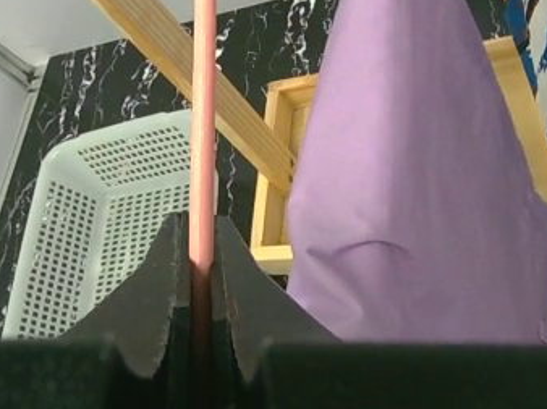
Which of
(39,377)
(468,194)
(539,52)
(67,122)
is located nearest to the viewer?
(39,377)

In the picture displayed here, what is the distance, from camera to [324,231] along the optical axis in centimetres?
21.3

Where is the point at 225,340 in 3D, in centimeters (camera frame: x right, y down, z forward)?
(-0.6, 1.6, 7.9)

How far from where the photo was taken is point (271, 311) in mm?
89

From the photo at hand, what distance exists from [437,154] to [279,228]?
500mm

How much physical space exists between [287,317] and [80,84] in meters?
1.049

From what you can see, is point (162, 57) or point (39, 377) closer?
point (39, 377)

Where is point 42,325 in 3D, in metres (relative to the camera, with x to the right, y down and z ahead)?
(-0.288, 0.152, 0.783)

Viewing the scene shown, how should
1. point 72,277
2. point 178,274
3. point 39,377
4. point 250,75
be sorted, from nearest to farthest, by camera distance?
point 39,377, point 178,274, point 72,277, point 250,75

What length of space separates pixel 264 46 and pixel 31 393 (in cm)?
90.4

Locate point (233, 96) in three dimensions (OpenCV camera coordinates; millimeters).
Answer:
(-41, -110, 639)

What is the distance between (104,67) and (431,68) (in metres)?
0.884

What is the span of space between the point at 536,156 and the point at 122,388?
68.6 centimetres

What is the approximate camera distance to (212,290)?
9.9 cm

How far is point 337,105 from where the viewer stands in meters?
0.234

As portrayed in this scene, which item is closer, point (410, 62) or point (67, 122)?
point (410, 62)

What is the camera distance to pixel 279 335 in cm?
8.1

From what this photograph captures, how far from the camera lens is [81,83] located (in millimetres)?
1056

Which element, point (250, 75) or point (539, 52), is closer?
point (539, 52)

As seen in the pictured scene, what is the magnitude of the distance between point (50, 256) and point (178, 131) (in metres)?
0.236

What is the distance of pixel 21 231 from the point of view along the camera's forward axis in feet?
3.170

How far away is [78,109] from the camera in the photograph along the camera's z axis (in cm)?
103.1

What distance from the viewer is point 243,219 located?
2.620 ft
